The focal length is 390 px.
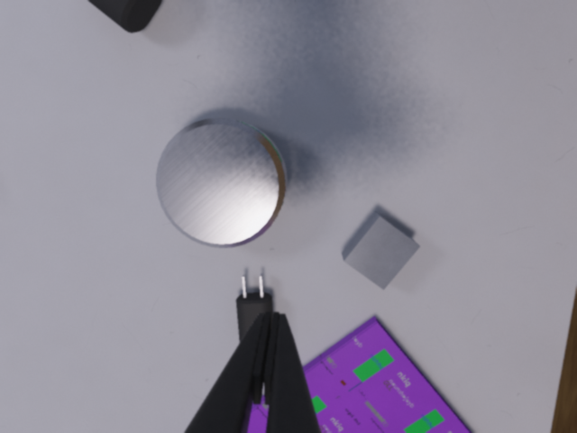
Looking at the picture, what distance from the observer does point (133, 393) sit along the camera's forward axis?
0.321 metres

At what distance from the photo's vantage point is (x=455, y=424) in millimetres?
300

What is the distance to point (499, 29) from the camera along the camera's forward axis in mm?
253

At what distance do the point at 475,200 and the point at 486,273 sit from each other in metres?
0.056

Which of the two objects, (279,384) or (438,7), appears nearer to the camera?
(279,384)

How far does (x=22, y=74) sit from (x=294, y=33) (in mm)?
195

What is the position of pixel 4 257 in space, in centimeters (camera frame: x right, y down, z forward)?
(-22.3, 3.2, 30.2)

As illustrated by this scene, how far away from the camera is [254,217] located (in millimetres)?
250

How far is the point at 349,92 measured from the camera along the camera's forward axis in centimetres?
26.5

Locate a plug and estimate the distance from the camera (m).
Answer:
(251, 306), 0.280 m

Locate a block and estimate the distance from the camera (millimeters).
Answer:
[380,250], 265 millimeters

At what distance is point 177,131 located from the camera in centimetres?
27.6

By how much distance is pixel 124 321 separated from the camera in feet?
1.010

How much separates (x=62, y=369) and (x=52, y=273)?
8.3 cm

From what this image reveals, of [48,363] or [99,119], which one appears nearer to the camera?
[99,119]

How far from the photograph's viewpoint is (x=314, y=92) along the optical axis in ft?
0.873

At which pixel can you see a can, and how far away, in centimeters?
(221,182), 24.6 centimeters

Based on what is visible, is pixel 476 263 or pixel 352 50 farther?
pixel 476 263

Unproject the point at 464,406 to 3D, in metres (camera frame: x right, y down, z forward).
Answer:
(0.141, 0.152, 0.308)

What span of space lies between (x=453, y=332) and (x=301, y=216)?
0.148m
